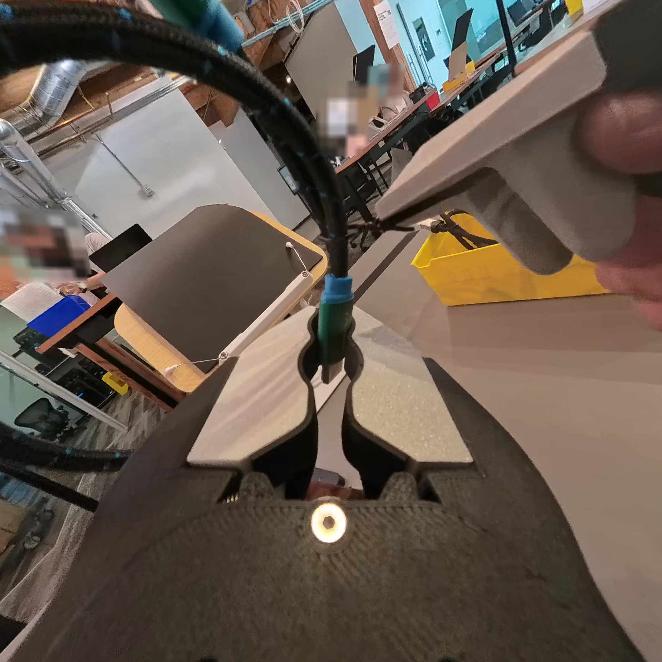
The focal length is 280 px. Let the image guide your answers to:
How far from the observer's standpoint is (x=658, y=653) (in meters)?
0.154

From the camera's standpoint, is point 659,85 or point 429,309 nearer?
point 659,85

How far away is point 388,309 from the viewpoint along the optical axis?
1.919ft

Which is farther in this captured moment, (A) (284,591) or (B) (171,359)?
(B) (171,359)

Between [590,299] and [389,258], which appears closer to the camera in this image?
[590,299]

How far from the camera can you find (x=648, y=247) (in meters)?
0.098

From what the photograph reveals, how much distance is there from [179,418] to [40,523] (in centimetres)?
434.2

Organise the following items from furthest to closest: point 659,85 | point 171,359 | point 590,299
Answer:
point 171,359, point 590,299, point 659,85

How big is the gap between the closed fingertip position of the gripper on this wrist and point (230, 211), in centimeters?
54.3

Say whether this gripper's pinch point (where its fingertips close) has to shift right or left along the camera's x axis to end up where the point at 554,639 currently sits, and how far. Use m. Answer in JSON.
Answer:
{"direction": "right", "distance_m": 0.030}

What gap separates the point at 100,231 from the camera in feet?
11.587

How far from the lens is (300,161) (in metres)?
0.072

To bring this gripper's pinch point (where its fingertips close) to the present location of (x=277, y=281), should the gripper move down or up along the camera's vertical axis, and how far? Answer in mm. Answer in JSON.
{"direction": "up", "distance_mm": 77}

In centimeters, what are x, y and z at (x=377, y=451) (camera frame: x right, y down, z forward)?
(1.1, 2.9, 6.6)

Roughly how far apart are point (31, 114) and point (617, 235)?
4121 mm

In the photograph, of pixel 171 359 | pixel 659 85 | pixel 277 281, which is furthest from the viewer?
pixel 277 281

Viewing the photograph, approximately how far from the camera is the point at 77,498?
55.61 inches

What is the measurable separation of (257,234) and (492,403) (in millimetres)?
482

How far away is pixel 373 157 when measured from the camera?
7.600 ft

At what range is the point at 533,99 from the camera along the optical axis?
0.240 ft

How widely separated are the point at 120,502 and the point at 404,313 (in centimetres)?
52.2

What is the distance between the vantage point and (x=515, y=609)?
4.0cm

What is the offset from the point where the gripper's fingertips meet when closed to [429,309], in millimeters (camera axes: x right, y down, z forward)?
(176, -27, 355)

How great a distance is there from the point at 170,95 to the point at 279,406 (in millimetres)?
5626

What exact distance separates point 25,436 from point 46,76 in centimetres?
390.7

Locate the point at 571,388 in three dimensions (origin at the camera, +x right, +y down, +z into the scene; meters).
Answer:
(0.237, 0.057, 0.274)

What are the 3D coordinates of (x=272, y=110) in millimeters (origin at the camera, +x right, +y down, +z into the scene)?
(-13, -49, 61)
